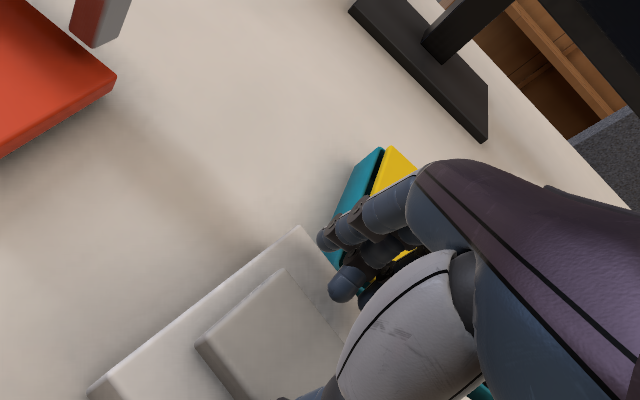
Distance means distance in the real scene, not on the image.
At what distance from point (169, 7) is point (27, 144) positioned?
0.475ft

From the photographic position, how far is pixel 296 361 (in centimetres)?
14.8

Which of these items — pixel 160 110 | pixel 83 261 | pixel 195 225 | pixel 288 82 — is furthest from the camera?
pixel 288 82

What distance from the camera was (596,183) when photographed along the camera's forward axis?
0.77 meters

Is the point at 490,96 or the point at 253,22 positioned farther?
the point at 490,96

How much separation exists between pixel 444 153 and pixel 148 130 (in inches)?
11.79

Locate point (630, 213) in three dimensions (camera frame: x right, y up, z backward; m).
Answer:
(0.050, -0.002, -0.066)

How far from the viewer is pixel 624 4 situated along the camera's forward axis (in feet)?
1.37

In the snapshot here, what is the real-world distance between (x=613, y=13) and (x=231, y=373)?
508 mm

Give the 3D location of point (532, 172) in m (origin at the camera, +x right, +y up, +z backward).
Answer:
(0.292, 0.038, -0.564)

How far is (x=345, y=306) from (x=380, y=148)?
133 millimetres

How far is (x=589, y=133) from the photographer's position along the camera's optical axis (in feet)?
4.78

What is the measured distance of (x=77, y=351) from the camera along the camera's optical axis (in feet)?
0.48

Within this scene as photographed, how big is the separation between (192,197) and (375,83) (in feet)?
0.83

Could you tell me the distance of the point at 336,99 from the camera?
341mm

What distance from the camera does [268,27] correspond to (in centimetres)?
33.2

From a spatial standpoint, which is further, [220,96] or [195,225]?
[220,96]

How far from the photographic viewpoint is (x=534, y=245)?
0.208 feet

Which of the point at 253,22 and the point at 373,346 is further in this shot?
the point at 253,22

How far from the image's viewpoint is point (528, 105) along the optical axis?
746mm

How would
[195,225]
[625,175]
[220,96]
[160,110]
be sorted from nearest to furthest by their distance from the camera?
[195,225] → [160,110] → [220,96] → [625,175]

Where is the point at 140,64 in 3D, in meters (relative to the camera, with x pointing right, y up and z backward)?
(-0.100, 0.076, -0.229)

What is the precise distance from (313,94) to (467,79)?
1.043 feet
